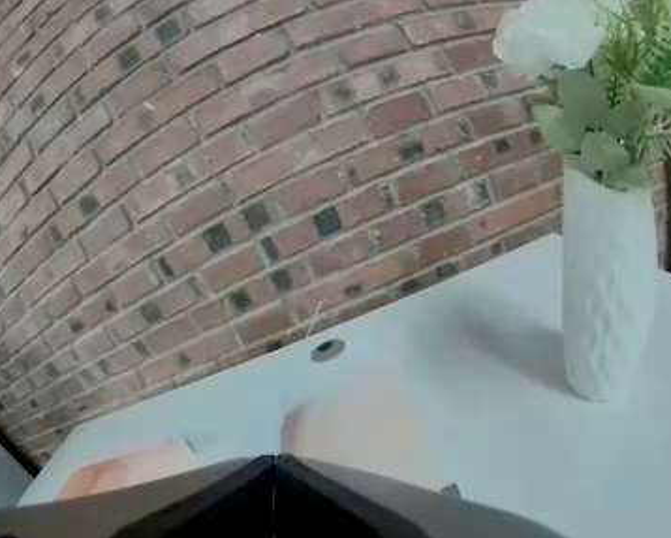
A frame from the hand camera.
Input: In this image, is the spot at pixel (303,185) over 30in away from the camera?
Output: nope
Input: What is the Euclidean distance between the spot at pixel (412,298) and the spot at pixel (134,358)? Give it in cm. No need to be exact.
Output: about 57cm
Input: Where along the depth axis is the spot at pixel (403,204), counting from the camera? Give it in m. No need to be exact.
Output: about 0.49m
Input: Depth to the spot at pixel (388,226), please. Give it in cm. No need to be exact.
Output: about 50cm
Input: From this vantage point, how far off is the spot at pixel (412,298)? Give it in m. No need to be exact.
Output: about 0.50m
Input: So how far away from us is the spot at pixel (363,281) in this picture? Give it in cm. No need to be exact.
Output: about 52cm
